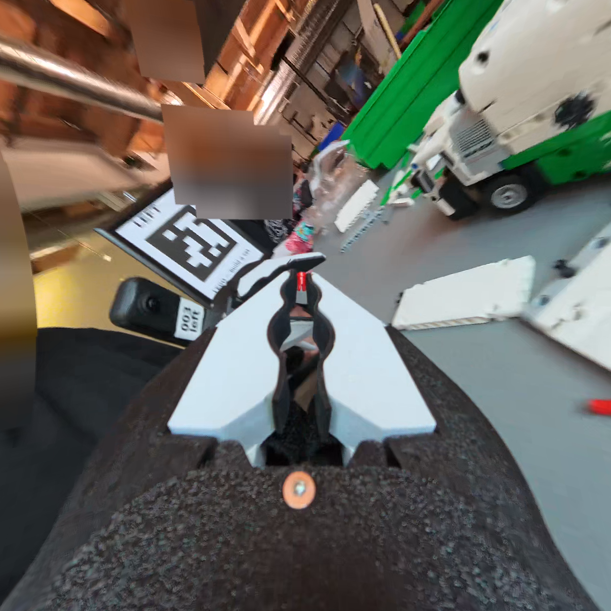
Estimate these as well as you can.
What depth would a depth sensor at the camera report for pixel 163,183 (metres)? 0.636 m.
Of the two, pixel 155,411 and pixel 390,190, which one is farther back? Pixel 390,190.
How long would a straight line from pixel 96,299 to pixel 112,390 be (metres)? 3.692 m.
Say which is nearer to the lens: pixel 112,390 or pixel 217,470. Pixel 217,470.
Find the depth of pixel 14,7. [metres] 2.163 m.
